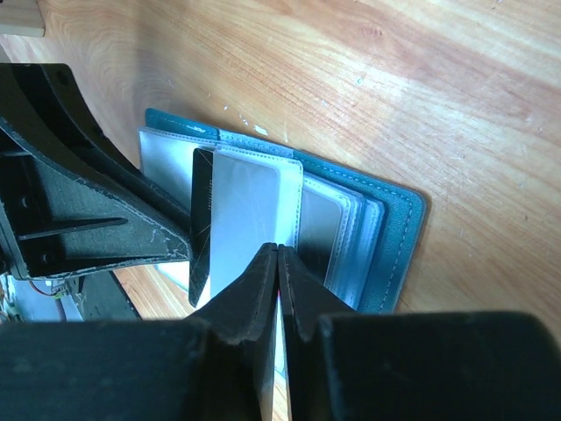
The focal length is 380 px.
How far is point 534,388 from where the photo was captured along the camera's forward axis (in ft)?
0.098

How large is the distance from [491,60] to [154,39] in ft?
0.607

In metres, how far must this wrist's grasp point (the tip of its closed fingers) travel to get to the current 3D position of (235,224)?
0.028

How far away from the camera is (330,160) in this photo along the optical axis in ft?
0.471

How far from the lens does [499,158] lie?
0.335ft

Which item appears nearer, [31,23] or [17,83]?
[17,83]

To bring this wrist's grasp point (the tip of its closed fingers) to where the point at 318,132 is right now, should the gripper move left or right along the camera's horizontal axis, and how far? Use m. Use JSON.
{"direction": "right", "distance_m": 0.019}

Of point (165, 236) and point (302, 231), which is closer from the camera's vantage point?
point (302, 231)

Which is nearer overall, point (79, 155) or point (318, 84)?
point (318, 84)

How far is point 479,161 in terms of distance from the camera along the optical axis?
0.106 meters

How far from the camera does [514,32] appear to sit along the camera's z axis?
94 millimetres

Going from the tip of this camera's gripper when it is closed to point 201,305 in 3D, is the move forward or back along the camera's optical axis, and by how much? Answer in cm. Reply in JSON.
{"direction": "forward", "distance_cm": 5.2}

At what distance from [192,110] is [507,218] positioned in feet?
0.522

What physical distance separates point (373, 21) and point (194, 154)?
96 millimetres

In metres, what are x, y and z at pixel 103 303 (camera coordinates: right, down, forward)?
(-0.174, 0.091, 0.371)

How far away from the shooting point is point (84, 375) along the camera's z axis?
0.102ft

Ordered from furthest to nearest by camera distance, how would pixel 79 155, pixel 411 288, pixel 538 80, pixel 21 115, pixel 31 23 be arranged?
1. pixel 31 23
2. pixel 79 155
3. pixel 21 115
4. pixel 411 288
5. pixel 538 80

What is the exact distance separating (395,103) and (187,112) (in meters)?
0.126

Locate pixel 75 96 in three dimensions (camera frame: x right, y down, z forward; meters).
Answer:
(-0.109, -0.060, 0.198)

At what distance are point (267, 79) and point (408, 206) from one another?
81mm

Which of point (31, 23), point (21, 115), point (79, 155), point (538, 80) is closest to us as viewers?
point (538, 80)

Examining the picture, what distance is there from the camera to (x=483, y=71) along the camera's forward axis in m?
0.101

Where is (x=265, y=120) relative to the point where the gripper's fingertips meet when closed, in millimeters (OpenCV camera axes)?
(-2, -56, 15)

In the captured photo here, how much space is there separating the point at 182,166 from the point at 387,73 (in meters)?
0.107

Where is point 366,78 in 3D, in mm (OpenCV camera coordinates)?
(29, -45, 126)

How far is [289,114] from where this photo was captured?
154 millimetres

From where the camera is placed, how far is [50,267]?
18.6cm
